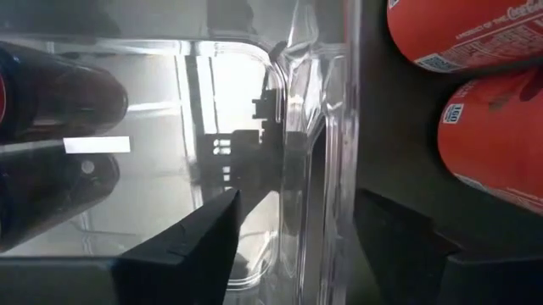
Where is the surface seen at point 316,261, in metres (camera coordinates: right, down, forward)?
(0.026, 0.064, 0.168)

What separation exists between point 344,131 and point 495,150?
6.7 cm

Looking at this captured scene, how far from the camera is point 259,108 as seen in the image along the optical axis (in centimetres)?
15.2

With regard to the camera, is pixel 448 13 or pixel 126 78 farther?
pixel 126 78

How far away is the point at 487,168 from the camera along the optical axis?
4.59 inches

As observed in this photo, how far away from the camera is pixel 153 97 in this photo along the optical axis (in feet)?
0.498

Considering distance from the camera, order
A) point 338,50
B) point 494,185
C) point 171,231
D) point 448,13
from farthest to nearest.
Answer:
point 338,50
point 494,185
point 448,13
point 171,231

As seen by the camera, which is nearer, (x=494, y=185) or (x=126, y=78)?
(x=494, y=185)

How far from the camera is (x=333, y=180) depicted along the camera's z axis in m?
0.158

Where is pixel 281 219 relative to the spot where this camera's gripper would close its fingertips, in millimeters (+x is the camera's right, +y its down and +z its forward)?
(-6, 19, 54)

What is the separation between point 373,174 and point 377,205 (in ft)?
0.256

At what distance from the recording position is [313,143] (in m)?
0.154

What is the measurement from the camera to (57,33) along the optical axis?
0.151m

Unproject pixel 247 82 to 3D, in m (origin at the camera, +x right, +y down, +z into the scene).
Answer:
(-0.014, -0.040, 0.150)

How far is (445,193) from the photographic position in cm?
16.1

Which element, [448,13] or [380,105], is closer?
[448,13]

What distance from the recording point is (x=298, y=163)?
0.157 metres

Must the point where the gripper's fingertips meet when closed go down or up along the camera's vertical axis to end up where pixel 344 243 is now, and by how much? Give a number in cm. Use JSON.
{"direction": "down", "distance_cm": 3.3}

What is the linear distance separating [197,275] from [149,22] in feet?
0.460

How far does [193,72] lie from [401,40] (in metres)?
0.108

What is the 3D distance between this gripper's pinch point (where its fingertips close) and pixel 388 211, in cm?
3.7

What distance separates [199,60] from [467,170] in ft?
0.483

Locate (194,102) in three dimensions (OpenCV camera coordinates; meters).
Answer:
(-0.044, -0.030, 0.152)

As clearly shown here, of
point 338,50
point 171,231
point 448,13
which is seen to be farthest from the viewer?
point 338,50

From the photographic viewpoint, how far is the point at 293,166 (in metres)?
0.157

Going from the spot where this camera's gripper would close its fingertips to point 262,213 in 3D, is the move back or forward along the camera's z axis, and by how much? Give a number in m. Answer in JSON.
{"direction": "forward", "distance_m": 0.053}

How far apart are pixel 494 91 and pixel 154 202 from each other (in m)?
0.186
